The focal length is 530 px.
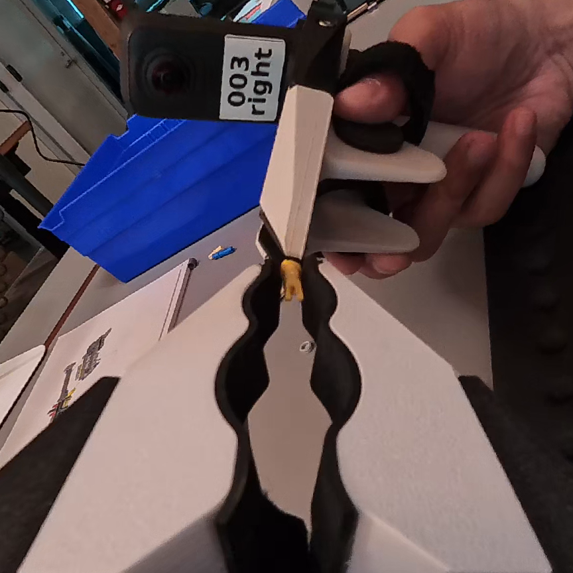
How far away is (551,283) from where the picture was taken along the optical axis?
0.211 meters

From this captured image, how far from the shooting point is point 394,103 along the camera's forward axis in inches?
7.81

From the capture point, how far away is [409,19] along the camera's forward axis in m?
0.224

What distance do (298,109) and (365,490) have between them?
0.427 ft

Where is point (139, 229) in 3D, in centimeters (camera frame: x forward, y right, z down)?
(53.8, -14.5, -5.4)

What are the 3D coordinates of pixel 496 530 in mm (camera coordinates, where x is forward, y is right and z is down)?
(67, 28, 32)

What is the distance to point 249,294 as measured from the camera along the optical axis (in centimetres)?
12.0

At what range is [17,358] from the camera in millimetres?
631

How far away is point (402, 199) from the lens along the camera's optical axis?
231 millimetres

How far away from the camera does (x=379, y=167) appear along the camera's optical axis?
0.177m

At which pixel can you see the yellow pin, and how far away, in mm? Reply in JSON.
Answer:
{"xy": [290, 284], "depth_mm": 142}

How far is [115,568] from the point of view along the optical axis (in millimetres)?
62

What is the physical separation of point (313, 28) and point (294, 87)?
33mm
